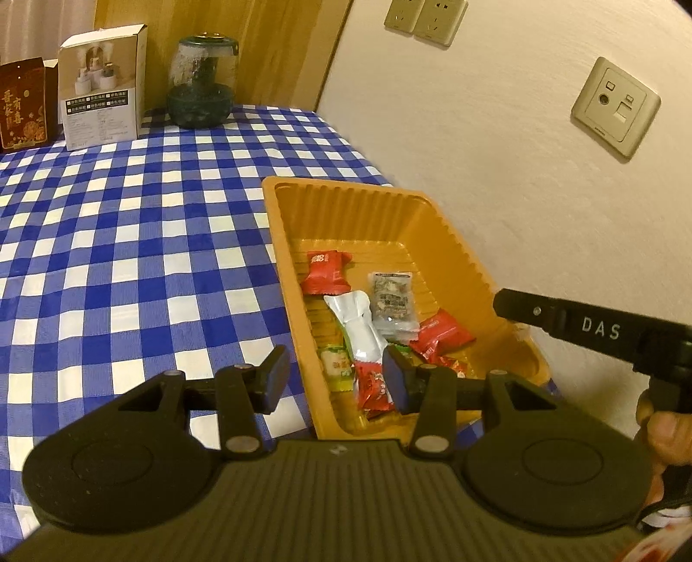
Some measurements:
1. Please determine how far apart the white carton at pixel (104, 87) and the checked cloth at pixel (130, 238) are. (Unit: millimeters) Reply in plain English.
As the crow flies, the white carton at pixel (104, 87) to the checked cloth at pixel (130, 238) is 275 mm.
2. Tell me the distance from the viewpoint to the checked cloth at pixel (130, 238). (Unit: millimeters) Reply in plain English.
The range from the camera to the checked cloth at pixel (130, 238) is 292 mm.
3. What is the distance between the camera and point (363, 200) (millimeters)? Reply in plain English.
Point (363, 200) appears at a camera distance of 361 mm.
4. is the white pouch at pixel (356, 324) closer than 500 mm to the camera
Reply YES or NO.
YES
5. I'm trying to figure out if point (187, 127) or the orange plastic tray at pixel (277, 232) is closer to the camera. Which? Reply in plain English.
Between the orange plastic tray at pixel (277, 232) and point (187, 127), the nearer to the camera turns out to be the orange plastic tray at pixel (277, 232).
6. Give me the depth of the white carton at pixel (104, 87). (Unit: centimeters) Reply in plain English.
Looking through the camera, the white carton at pixel (104, 87) is about 32.7 cm away.
